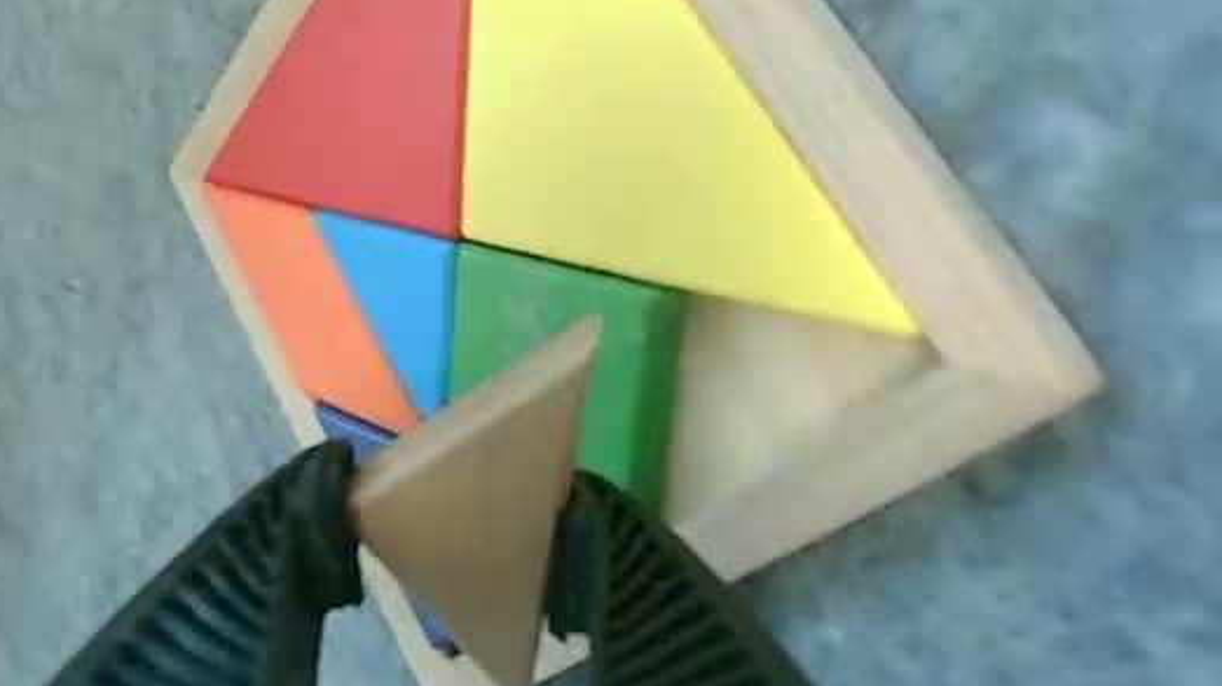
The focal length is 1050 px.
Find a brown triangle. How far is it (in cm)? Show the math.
Location: (485, 460)
Opposite edges: (356, 476), (556, 514)
Apparent size = √((556 − 356)² + (514 − 476)²) = 204 px
Actual size ≈ 2.2 cm
Depth = focal length × actual size / apparent size = 1050 × 2.2 / 204 = 11.3 cm
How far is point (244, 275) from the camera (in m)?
0.200
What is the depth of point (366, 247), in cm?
17.3
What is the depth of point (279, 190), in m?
0.188
